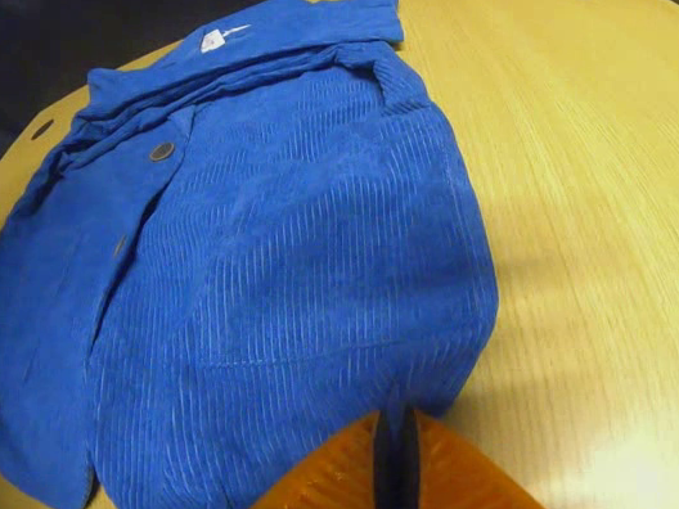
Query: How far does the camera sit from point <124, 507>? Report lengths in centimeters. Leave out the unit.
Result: 13.4
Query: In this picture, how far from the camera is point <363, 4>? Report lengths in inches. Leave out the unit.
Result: 15.7
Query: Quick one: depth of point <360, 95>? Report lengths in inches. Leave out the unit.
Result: 10.9
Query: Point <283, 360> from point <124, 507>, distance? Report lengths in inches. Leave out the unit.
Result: 4.5
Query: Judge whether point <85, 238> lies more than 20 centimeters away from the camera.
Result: yes
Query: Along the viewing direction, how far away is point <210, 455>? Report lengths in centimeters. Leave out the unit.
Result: 14.4
